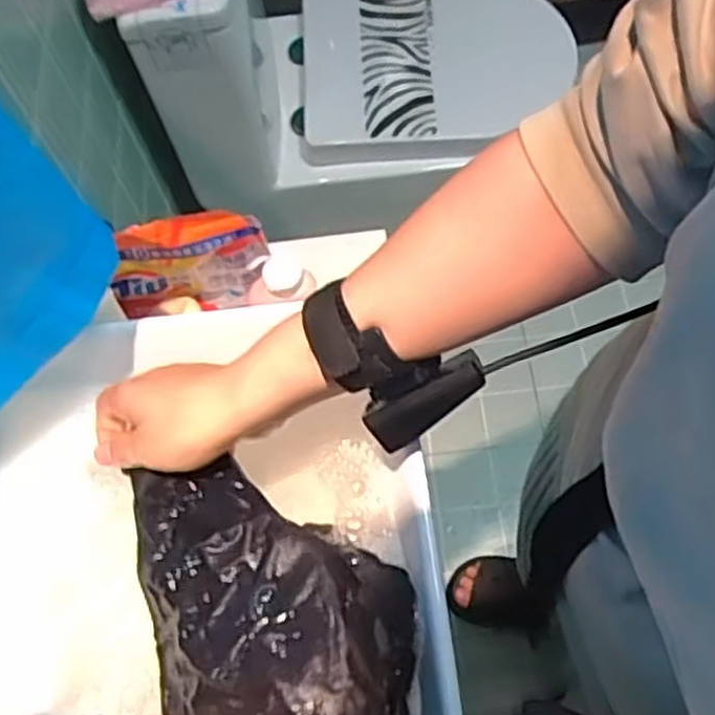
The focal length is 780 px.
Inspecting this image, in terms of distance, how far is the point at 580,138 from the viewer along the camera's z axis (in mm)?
330

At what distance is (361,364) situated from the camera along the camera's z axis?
0.387 meters

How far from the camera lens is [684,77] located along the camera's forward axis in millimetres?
263

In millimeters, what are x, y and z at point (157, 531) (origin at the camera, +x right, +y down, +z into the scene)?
(-113, 98, 446)

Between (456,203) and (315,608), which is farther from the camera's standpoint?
(315,608)

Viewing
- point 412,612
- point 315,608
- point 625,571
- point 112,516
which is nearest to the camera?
point 625,571

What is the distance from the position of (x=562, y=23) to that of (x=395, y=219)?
399mm

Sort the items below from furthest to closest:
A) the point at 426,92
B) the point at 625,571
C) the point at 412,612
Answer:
the point at 426,92 → the point at 412,612 → the point at 625,571

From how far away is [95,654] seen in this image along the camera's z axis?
47.3 centimetres

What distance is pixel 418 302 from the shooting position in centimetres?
36.7

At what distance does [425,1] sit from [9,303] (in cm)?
100.4

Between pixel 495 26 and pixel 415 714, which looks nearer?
pixel 415 714

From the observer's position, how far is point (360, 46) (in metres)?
1.195

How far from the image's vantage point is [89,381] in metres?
0.537

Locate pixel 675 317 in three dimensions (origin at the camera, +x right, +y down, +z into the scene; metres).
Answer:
(0.102, -0.013, 0.246)

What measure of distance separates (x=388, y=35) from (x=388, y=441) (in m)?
0.942

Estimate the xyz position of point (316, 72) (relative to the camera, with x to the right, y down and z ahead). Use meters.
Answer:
(-0.065, -0.449, 1.219)

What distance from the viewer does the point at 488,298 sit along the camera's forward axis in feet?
1.203

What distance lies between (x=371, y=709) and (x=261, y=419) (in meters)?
0.150

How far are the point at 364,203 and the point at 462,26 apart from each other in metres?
0.320

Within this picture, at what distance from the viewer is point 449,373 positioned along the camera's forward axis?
16.42 inches

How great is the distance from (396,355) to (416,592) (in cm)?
14.8

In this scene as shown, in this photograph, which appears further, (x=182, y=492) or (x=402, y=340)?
(x=182, y=492)
